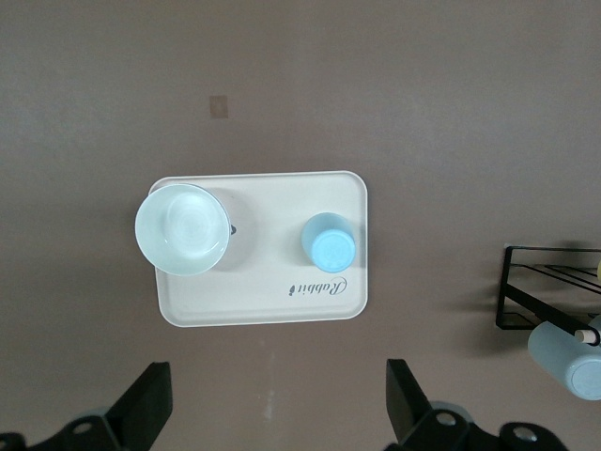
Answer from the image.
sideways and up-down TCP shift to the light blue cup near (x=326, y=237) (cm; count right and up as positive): [3.7, 2.9]
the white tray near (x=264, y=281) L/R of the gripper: left
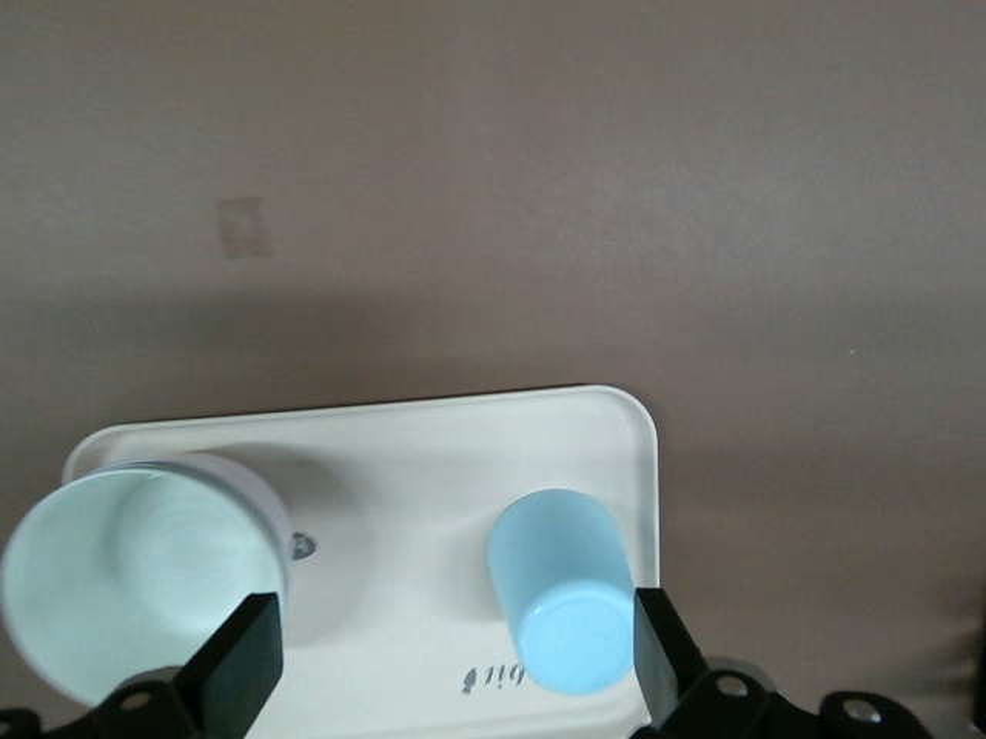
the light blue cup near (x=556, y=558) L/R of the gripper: right
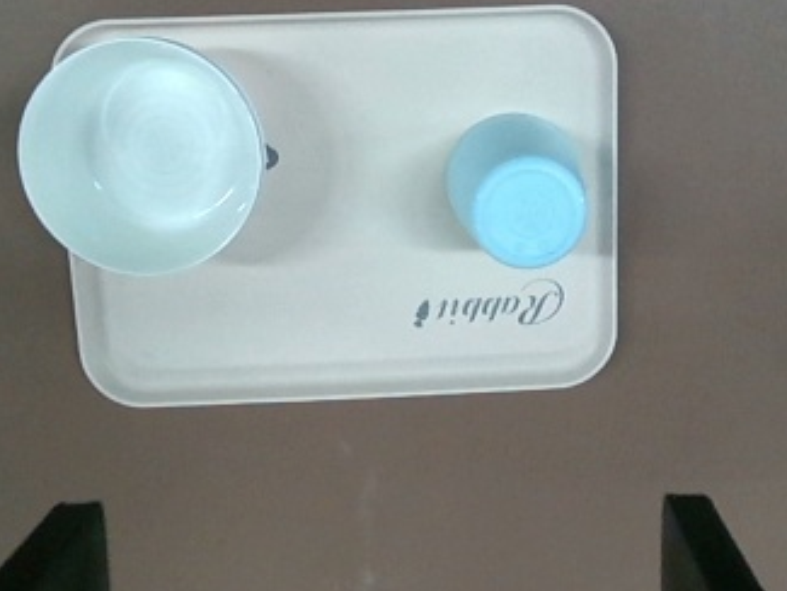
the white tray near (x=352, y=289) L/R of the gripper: left
